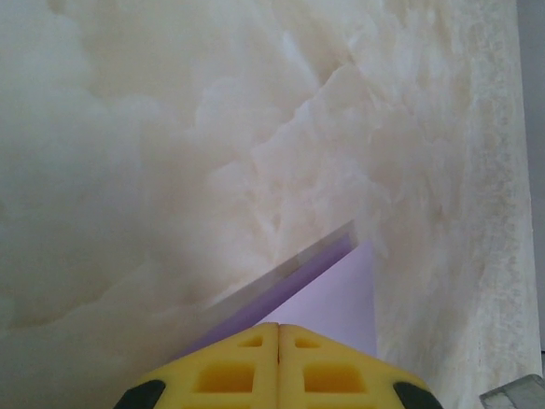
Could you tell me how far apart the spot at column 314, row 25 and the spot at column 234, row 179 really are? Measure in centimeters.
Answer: around 7.6 centimeters
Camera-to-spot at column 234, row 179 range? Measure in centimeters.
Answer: around 11.1 centimeters
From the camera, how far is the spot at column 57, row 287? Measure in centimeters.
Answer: around 7.5 centimeters
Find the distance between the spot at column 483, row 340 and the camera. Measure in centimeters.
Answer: around 31.5 centimeters
